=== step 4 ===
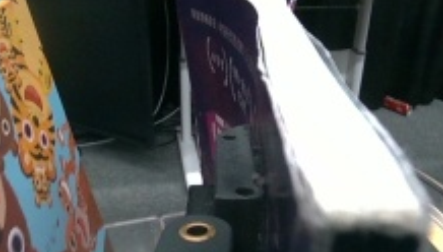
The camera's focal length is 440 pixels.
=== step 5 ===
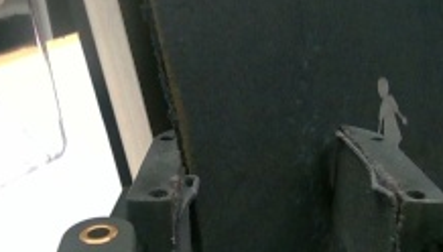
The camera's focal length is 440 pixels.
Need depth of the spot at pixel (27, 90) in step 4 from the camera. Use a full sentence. The distance from the camera to the spot at pixel (27, 90) in step 4 is 0.6 ft.
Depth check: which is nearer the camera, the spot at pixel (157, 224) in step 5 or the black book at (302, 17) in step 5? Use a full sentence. Checking the spot at pixel (157, 224) in step 5 against the black book at (302, 17) in step 5, the one with less depth is the spot at pixel (157, 224) in step 5.
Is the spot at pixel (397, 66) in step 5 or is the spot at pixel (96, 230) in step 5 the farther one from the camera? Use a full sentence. As for the spot at pixel (397, 66) in step 5 and the spot at pixel (96, 230) in step 5, the farther away is the spot at pixel (397, 66) in step 5.
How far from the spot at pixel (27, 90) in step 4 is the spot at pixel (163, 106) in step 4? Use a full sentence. A string stretched from the spot at pixel (163, 106) in step 4 to the spot at pixel (27, 90) in step 4 would measure 5.9 ft.
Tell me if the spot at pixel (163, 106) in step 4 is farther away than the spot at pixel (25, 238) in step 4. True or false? true
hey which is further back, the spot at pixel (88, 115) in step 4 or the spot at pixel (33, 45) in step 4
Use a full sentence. Looking at the spot at pixel (88, 115) in step 4 and the spot at pixel (33, 45) in step 4, the one further back is the spot at pixel (88, 115) in step 4.
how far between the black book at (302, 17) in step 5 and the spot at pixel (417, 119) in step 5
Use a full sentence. Measured in 3D, the distance from the black book at (302, 17) in step 5 to the spot at pixel (417, 119) in step 5 is 0.2 ft.
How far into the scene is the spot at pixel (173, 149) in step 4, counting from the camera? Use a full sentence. Seen from the camera, the spot at pixel (173, 149) in step 4 lies at a depth of 6.2 ft.
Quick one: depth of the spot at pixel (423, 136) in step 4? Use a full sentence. The estimated depth of the spot at pixel (423, 136) in step 4 from the camera is 6.9 ft.
